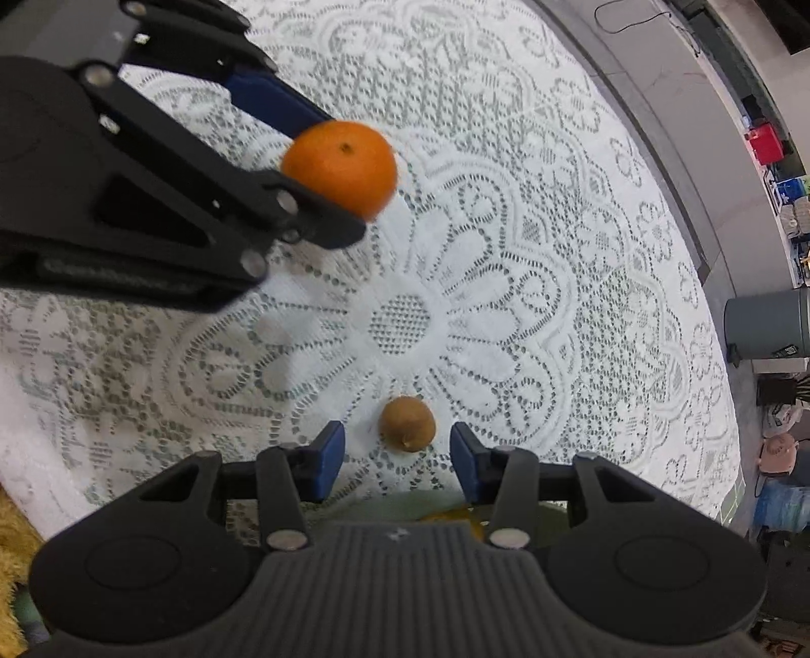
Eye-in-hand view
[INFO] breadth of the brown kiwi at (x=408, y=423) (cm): 3
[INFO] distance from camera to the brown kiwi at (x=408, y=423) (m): 0.18
